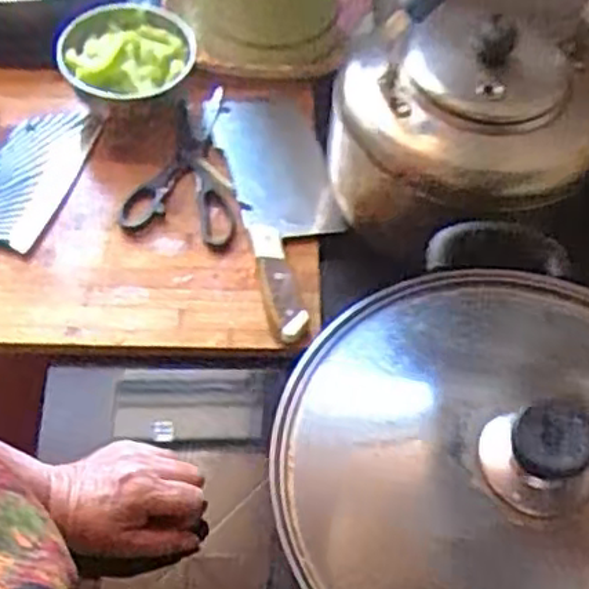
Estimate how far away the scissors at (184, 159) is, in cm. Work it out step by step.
Edge pixels: (219, 86), (218, 252)
Actual span parallel to the image plane ≈ 16.8 cm
Span in the image = √((219 − 218)² + (252 − 86)²) = 166 px
Focal length ≈ 830 px
Distance = focal length × actual span ÷ span in the image = 830 × 16.8 ÷ 166 = 84.0 cm
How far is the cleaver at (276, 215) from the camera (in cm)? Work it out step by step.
Edge pixels: (227, 99), (302, 339)
Actual span parallel to the image plane ≈ 25.3 cm
Span in the image = √((302 − 227)² + (339 − 99)²) = 251 px
Distance = focal length × actual span ÷ span in the image = 830 × 25.3 ÷ 251 = 83.7 cm
